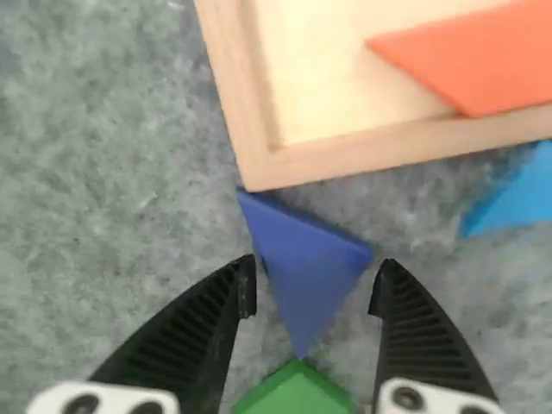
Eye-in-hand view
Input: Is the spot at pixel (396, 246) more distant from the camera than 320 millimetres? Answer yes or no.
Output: no
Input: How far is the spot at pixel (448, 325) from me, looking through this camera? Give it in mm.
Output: 95 millimetres or so.
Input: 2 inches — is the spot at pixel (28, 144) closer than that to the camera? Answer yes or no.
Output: no
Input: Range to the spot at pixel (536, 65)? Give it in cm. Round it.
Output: That's 10 centimetres.
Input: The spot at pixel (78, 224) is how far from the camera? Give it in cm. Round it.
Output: I'd estimate 13 centimetres.
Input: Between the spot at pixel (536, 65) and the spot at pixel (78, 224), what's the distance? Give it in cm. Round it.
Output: About 14 centimetres.
